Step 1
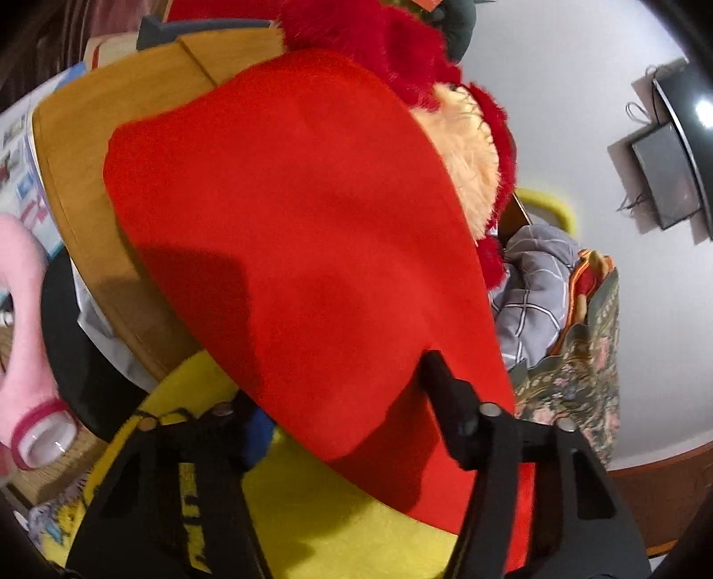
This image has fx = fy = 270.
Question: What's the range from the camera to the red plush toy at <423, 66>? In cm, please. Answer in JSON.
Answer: {"estimate_cm": 12.6}

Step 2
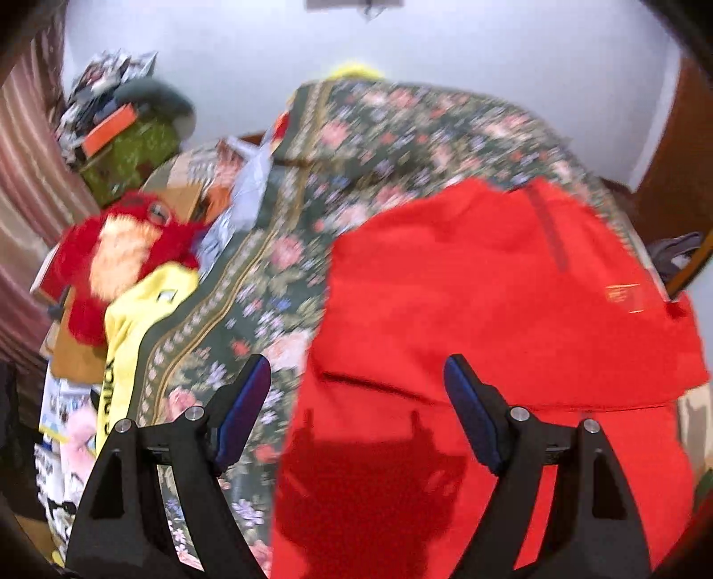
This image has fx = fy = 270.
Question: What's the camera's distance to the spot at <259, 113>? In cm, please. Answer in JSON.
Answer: {"estimate_cm": 109.8}

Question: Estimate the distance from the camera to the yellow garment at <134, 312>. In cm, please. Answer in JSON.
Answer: {"estimate_cm": 26.7}

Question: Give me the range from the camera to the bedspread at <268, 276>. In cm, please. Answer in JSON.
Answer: {"estimate_cm": 34.5}

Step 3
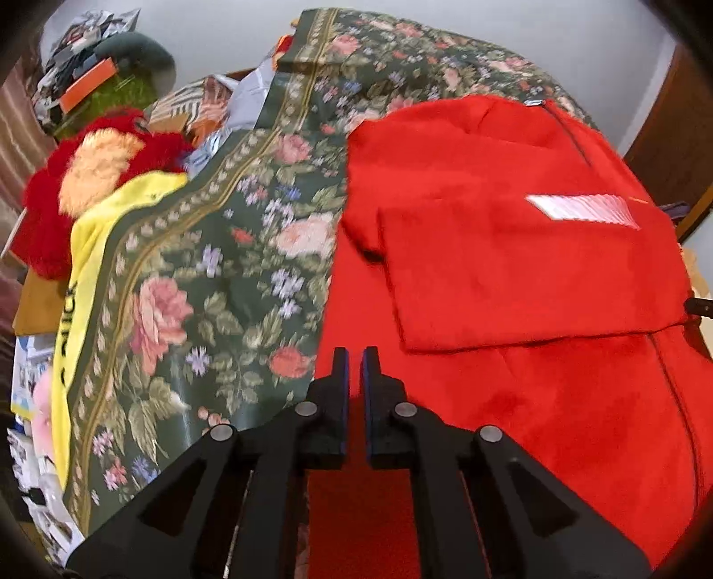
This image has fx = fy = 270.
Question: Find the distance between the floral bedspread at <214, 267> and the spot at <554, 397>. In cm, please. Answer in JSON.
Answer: {"estimate_cm": 23.0}

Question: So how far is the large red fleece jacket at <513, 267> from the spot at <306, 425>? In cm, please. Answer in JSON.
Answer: {"estimate_cm": 15.8}

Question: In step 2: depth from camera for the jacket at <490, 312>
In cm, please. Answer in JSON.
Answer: {"estimate_cm": 23.0}

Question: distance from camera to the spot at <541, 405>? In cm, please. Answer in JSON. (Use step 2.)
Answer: {"estimate_cm": 17.0}

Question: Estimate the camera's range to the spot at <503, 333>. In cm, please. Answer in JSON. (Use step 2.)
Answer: {"estimate_cm": 21.4}

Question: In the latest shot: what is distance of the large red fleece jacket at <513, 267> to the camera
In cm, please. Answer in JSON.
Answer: {"estimate_cm": 16.1}

